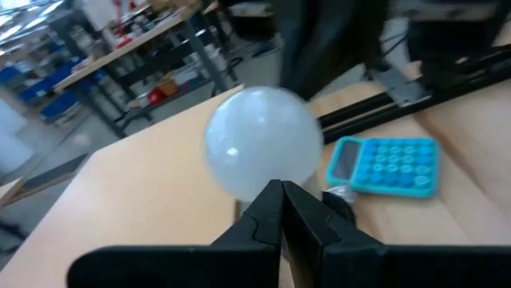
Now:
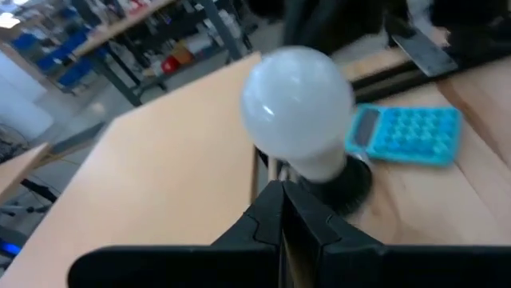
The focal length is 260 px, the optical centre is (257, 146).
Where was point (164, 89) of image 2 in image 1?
[150, 120]
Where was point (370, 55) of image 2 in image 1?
[348, 88]
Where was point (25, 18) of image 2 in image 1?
[10, 50]
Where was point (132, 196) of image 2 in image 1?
[107, 235]
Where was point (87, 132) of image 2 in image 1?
[67, 165]
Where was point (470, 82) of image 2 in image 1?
[444, 114]
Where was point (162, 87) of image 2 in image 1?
[148, 118]
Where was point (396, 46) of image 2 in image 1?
[372, 79]
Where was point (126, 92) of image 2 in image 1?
[110, 123]
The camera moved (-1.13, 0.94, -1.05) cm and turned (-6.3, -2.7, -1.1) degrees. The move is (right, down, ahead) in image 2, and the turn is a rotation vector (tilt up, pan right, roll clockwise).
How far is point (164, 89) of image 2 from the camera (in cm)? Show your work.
Match in image 1: (150, 120)
Lens distortion: small
Without the rotation = (150, 120) rotated by (6.3, 2.7, 1.1) degrees = (163, 89)
Disparity in x = 163 - 164 = -1 px, too small to triangulate
Estimated depth ≈ 290.4 cm
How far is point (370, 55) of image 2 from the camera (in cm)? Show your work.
Match in image 1: (348, 88)
Lens distortion: small
Without the rotation = (348, 88) rotated by (6.3, 2.7, 1.1) degrees = (367, 58)
Disparity in x = 367 - 370 = -3 px, too small to triangulate
Estimated depth ≈ 60.5 cm
